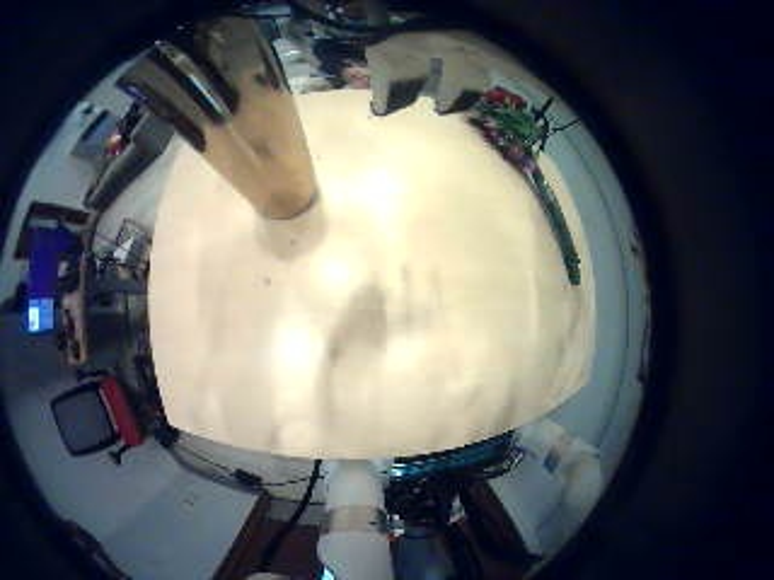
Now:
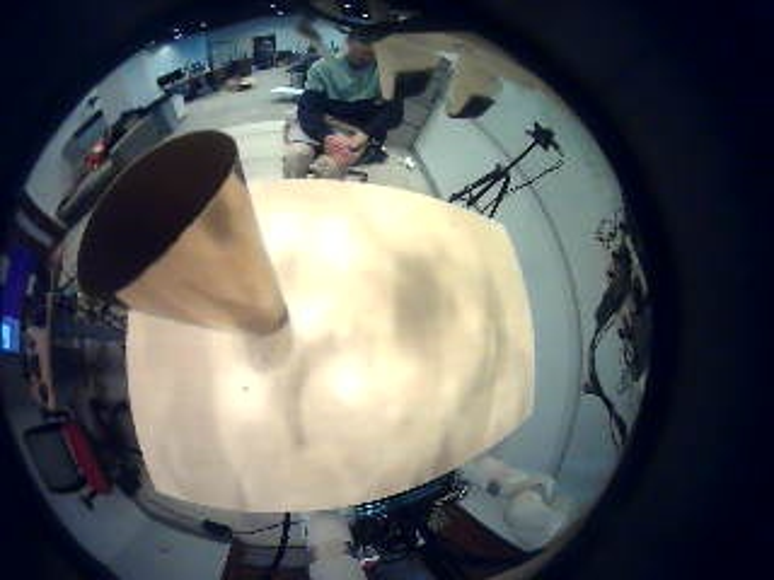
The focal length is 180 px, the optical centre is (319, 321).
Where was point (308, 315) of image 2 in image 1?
[343, 194]
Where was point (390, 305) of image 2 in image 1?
[443, 190]
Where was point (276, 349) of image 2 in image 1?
[306, 232]
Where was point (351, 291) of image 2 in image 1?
[394, 171]
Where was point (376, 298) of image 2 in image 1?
[425, 181]
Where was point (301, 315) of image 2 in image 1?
[335, 194]
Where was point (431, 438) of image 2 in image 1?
[500, 372]
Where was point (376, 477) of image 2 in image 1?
[429, 417]
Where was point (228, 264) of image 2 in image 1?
moved
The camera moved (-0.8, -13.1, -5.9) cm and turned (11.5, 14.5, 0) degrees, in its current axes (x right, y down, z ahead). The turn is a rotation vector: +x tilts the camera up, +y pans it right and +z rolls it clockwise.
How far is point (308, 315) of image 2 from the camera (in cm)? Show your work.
Match in image 1: (343, 194)
Lens distortion: too large to triangulate
Depth by eye ≈ 33.3 cm
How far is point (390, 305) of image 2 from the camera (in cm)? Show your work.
Match in image 1: (443, 190)
Lens distortion: too large to triangulate
Depth by eye ≈ 35.5 cm
